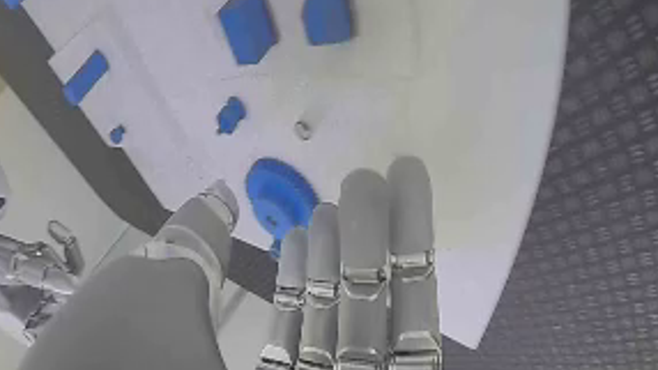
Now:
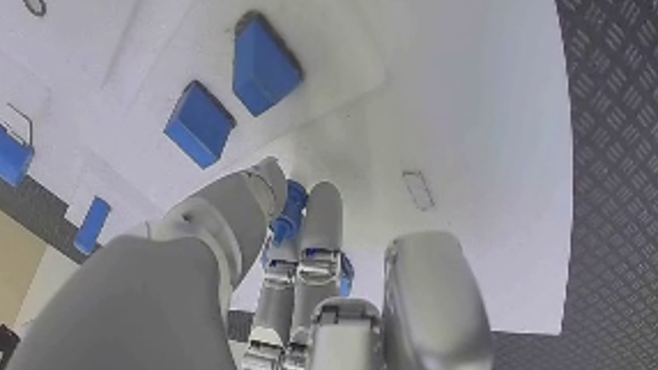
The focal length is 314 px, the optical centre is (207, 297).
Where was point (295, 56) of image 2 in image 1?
[354, 16]
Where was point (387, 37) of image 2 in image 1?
[429, 46]
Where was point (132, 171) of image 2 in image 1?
[149, 37]
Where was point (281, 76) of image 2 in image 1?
[337, 26]
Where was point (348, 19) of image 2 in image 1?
[407, 15]
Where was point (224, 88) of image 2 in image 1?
[283, 6]
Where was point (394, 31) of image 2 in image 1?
[437, 45]
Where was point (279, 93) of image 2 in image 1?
[330, 37]
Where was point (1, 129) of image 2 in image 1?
out of view
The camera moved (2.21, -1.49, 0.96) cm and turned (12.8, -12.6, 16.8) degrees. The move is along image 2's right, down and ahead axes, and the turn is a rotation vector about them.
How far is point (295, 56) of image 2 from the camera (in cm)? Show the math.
In image 1: (354, 16)
Lens distortion: too large to triangulate
Depth by eye ≈ 8.2 cm
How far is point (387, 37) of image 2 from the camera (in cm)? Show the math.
In image 1: (429, 46)
Lens distortion: too large to triangulate
Depth by eye ≈ 7.0 cm
